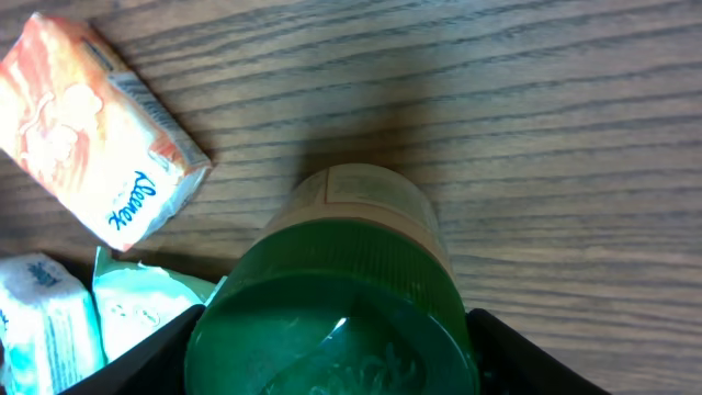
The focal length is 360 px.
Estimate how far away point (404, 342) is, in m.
0.066
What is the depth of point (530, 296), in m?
0.157
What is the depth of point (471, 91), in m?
0.132
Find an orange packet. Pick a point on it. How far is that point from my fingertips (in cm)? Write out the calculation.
Where the fingertips would meet: pixel (347, 326), depth: about 9.5 cm
Orange packet: pixel (93, 137), depth: about 12.3 cm
Forward = object depth - fingertip depth = 12.3 - 9.5 = 2.8 cm
Right of the fingertips: about -8.9 cm
Down from the fingertips: about -5.5 cm
Total distance = sqrt(forward^2 + right^2 + down^2) = sqrt(2.8^2 + (-8.9)^2 + (-5.5)^2) = 10.8 cm
